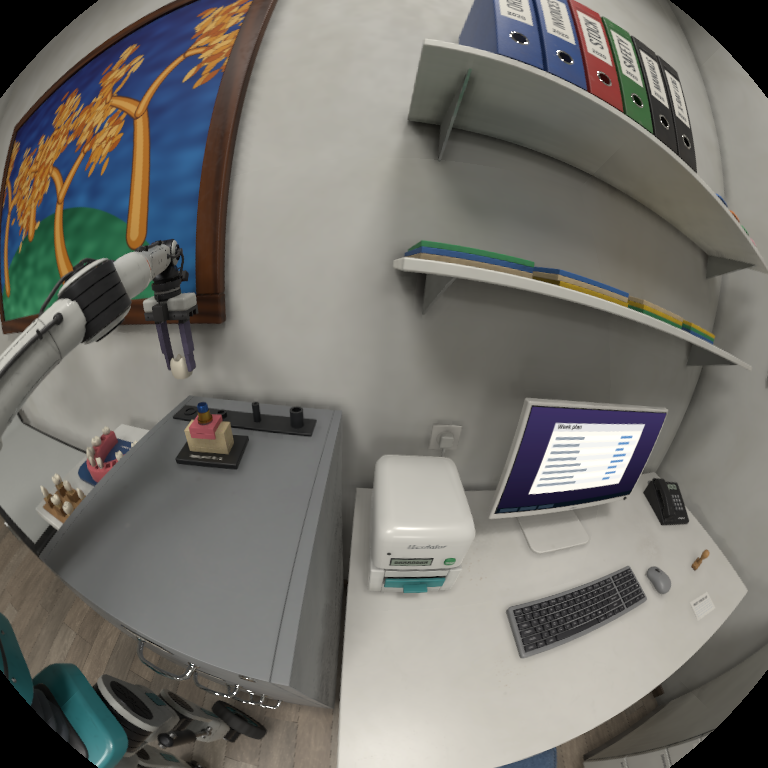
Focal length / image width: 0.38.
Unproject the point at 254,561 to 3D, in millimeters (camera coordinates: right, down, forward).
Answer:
(-179, 246, 319)

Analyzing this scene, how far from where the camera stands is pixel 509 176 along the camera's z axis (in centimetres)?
51.2

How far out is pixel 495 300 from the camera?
0.640 metres

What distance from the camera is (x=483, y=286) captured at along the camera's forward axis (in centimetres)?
62.6

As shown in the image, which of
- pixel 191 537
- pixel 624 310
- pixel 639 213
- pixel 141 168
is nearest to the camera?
pixel 191 537

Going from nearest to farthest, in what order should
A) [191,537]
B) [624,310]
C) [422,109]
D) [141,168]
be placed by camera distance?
[191,537]
[624,310]
[422,109]
[141,168]

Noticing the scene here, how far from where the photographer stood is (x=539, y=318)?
655 mm

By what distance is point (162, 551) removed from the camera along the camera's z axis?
0.285 meters

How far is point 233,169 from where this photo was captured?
49.3cm

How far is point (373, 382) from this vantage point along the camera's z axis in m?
0.723

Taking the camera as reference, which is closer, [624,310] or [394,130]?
[624,310]

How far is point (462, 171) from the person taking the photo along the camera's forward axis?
1.687 feet

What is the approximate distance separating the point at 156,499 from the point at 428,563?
51.4 centimetres

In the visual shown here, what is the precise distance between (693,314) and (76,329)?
159.3 cm

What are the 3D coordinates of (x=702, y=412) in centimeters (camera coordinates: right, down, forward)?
(139.2, 12.5, 69.6)

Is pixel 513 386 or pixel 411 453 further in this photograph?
pixel 411 453

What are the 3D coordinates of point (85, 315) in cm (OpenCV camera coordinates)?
(-31.9, -7.3, 18.3)

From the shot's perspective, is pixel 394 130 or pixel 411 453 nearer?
pixel 394 130

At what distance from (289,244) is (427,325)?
0.375 meters

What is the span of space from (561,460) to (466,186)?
2.184 feet

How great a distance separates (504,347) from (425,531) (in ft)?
1.585

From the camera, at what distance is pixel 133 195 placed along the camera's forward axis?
18.22 inches

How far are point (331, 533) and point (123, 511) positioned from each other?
0.449m
